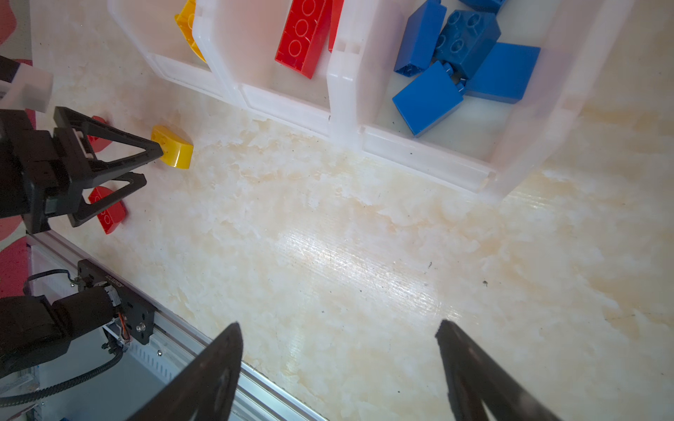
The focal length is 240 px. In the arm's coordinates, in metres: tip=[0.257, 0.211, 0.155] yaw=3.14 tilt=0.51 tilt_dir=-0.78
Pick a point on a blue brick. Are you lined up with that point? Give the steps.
Blue brick: pixel (429, 98)
Where the gripper would land: (393, 239)
Error right in the picture ≈ 0.029 m
Error up in the picture ≈ 0.110 m
Picture right, in the arm's axes = (cos(yaw), sin(yaw)) = (cos(3.14), sin(3.14)) = (-1.000, 0.002)
Picture up, in the arm's axes = (-sin(yaw), cos(yaw)) = (-0.002, -1.000)
Move = error right × picture right + error up × picture up = 0.029 × (-1.000, 0.002) + 0.110 × (-0.002, -1.000) = (-0.029, -0.110) m
New position = tip + move = (0.257, 0.211) + (-0.029, -0.110) = (0.228, 0.101) m
Distance to move = √((-0.029)² + (-0.110)²) = 0.114 m
Lined up (within 0.02 m)? 0.114 ≥ 0.02, so no
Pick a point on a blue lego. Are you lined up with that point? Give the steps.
Blue lego: pixel (424, 22)
Where the gripper would land: (393, 239)
Error right in the picture ≈ 0.025 m
Error up in the picture ≈ 0.158 m
Picture right, in the arm's axes = (cos(yaw), sin(yaw)) = (cos(3.14), sin(3.14)) = (-1.000, 0.002)
Picture up, in the arm's axes = (-sin(yaw), cos(yaw)) = (-0.002, -1.000)
Move = error right × picture right + error up × picture up = 0.025 × (-1.000, 0.002) + 0.158 × (-0.002, -1.000) = (-0.025, -0.158) m
New position = tip + move = (0.257, 0.211) + (-0.025, -0.158) = (0.232, 0.053) m
Distance to move = √((-0.025)² + (-0.158)²) = 0.160 m
Lined up (within 0.02 m)? 0.160 ≥ 0.02, so no
